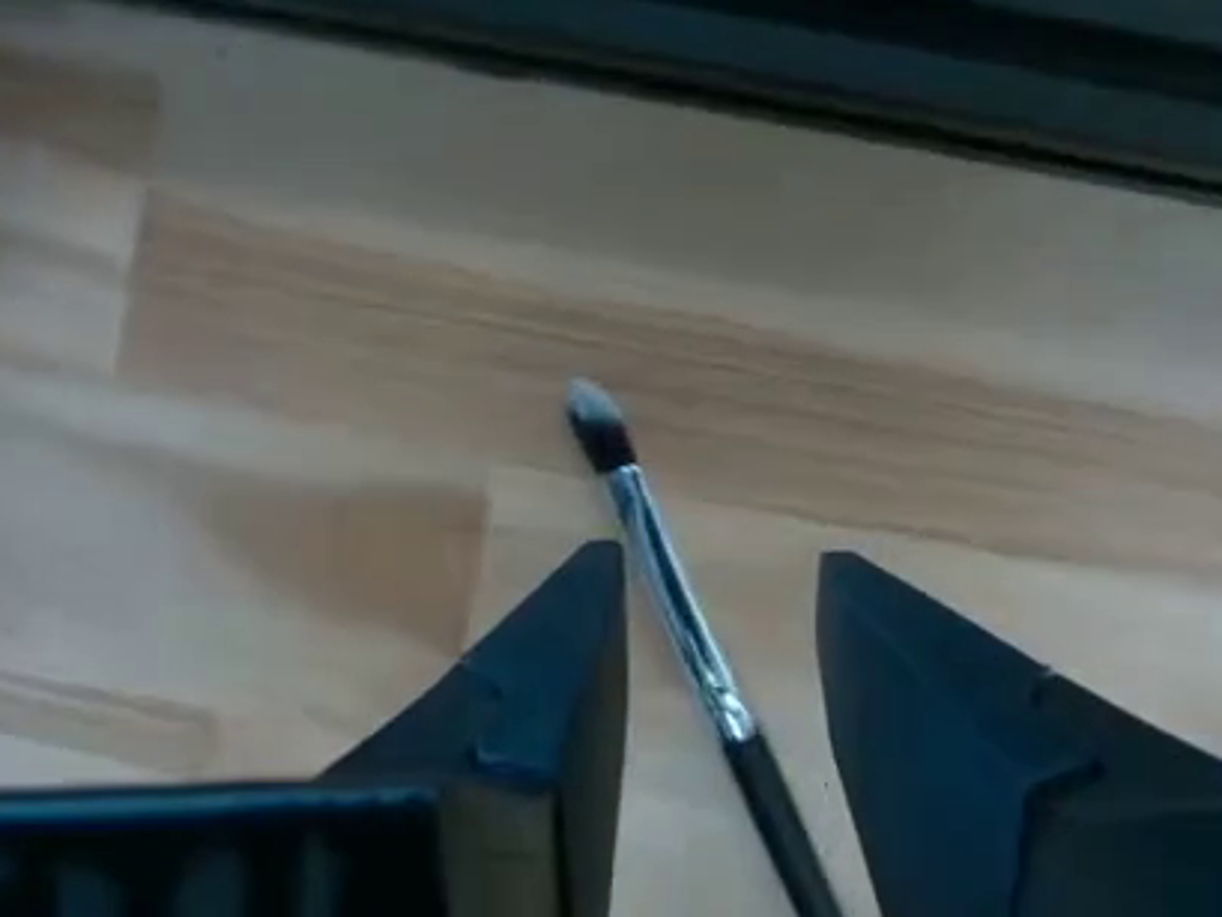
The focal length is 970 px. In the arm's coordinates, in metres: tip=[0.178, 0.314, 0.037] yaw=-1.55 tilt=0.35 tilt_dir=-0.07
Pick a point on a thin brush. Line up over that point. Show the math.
Thin brush: pixel (700, 658)
Going straight down, the gripper lands at: (716, 563)
Error right in the picture ≈ -0.002 m
Error up in the picture ≈ -0.013 m
Picture right, in the arm's axes = (cos(yaw), sin(yaw)) = (cos(-1.55), sin(-1.55)) = (0.021, -1.000)
Picture up, in the arm's axes = (-sin(yaw), cos(yaw)) = (1.000, 0.021)
Move = error right × picture right + error up × picture up = -0.002 × (0.021, -1.000) + (-0.013) × (1.000, 0.021) = (-0.013, 0.002) m
Target = tip + move = (0.178, 0.314) + (-0.013, 0.002) = (0.165, 0.316) m
Distance to move = √((-0.013)² + 0.002²) = 0.013 m
Lined up before the move (within 0.02 m)? 0.013 < 0.02, so yes
